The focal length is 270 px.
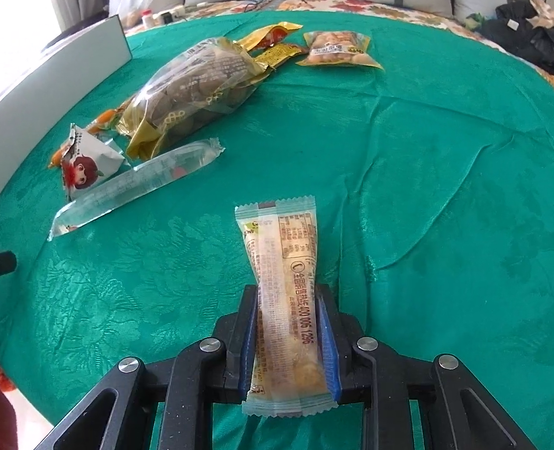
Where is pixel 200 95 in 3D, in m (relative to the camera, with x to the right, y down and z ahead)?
(-0.056, -0.094, 0.174)

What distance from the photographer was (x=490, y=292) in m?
0.11

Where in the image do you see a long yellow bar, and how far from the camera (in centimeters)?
(285, 297), 10.7 centimeters

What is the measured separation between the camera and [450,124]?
0.19 meters

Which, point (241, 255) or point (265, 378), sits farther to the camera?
point (241, 255)

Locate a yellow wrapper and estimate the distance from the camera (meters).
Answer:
(272,37), 0.270 meters

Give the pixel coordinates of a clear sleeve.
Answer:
(136,188)

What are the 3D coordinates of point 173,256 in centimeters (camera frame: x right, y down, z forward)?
(-6.0, 1.8, 14.7)

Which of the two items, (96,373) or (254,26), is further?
(254,26)

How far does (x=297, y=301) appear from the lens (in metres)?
0.10

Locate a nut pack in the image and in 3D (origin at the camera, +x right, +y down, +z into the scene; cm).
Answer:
(338, 49), at (6.5, -19.0, 24.1)

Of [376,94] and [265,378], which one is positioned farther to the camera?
[376,94]

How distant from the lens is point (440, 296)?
119 millimetres

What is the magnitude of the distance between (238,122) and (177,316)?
157mm

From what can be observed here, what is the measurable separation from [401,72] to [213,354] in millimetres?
320

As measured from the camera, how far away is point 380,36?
0.33 meters

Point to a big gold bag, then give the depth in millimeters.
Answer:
[193,92], 171 millimeters

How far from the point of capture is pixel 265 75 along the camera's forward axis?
19.4cm

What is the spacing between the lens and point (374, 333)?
0.374 ft

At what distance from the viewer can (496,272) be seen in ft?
0.39

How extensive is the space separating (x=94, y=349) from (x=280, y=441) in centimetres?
11.2

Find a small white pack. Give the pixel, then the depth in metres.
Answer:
[86, 162], 0.145 metres

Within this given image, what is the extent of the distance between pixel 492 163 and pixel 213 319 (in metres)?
0.23
